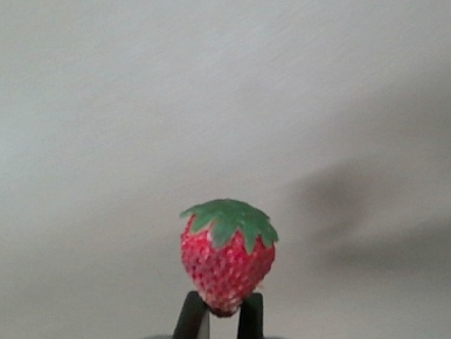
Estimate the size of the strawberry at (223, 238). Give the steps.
Actual span ~ 3.0 cm
Opposite edges: (204, 203), (253, 289)
Span in the image = sqrt((253 - 204)**2 + (289 - 203)**2) = 99 px
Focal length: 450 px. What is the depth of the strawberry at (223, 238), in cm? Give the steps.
Distance from the camera = focal length * actual span / span in the image = 450 * 3.0 / 99 = 13.6 cm
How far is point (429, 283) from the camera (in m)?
0.213
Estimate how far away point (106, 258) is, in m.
0.263
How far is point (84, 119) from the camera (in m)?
0.247
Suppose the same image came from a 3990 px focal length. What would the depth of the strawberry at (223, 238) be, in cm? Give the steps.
Distance from the camera = focal length * actual span / span in the image = 3990 * 3.0 / 99 = 120.9 cm
